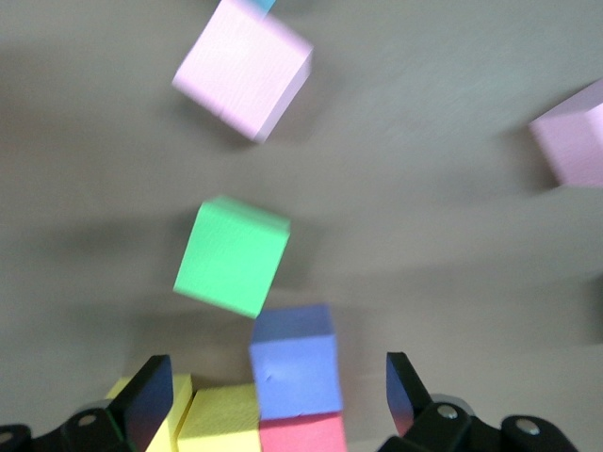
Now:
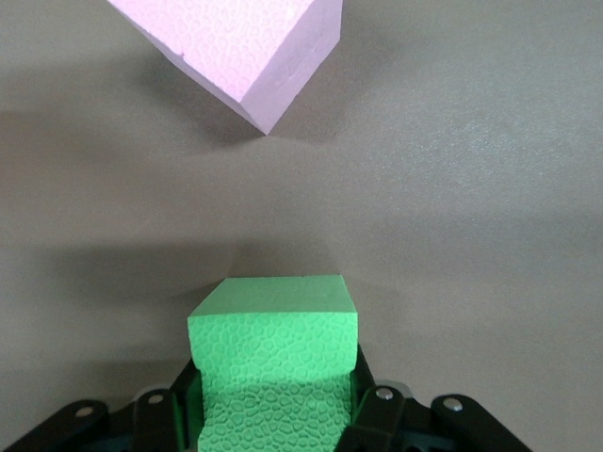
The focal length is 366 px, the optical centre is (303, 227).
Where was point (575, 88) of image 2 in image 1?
[459, 98]
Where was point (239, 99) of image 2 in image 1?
[254, 137]
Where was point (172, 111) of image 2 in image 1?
[199, 132]
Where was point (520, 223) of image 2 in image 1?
[430, 187]
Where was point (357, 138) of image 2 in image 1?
[323, 141]
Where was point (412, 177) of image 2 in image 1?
[360, 163]
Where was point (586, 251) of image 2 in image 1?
[471, 201]
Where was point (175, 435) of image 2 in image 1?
on the gripper
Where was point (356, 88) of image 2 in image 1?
[320, 107]
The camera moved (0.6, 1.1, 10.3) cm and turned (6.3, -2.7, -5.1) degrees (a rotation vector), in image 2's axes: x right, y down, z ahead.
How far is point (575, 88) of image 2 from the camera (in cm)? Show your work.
Match in image 1: (459, 98)
Lens distortion: small
Corrected for the turn = (459, 98) rotated by (-6.3, 2.7, 5.1) degrees = (484, 154)
Disparity in x = 484 - 575 = -91 px
Pixels from centre = 484 - 303 = 181 px
Depth = (focal length * move right - pixels from centre * move ahead) / disparity = (366 * 0.6 - 181 * 10.3) / (-91) = (219.6 - 1864.3) / (-91) = -1644.7 / (-91) = 18.1 cm
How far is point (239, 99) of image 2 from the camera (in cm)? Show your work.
Match in image 1: (254, 137)
Lens distortion: small
Corrected for the turn = (254, 137) rotated by (-6.3, 2.7, 5.1) degrees = (279, 176)
Disparity in y = 176 - 99 = 77 px
Pixels from centre = 176 - 227 = -51 px
Depth = (focal length * move down - pixels from centre * move ahead) / disparity = (366 * 1.1 - (-51) * 10.3) / 77 = (402.6 - (-525.3)) / 77 = 927.9 / 77 = 12.1 cm
